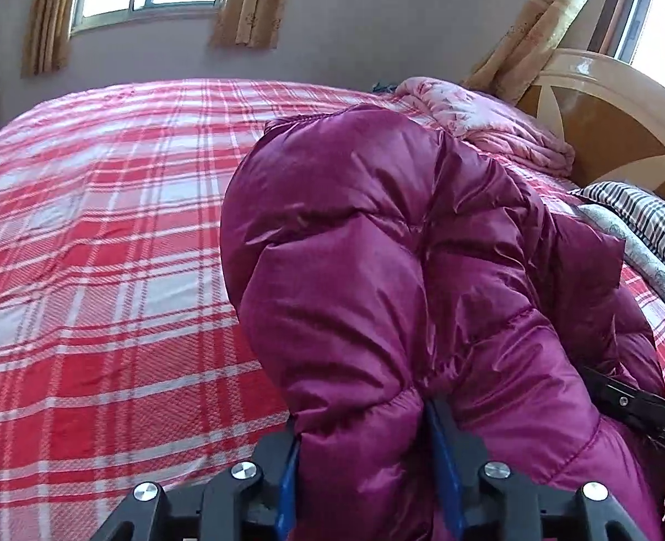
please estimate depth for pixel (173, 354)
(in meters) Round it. 0.19
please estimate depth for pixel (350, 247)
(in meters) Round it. 0.11
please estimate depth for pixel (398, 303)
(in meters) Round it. 0.11
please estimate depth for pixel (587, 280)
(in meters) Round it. 0.15
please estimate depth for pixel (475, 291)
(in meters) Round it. 0.12
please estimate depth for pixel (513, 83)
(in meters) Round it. 1.15
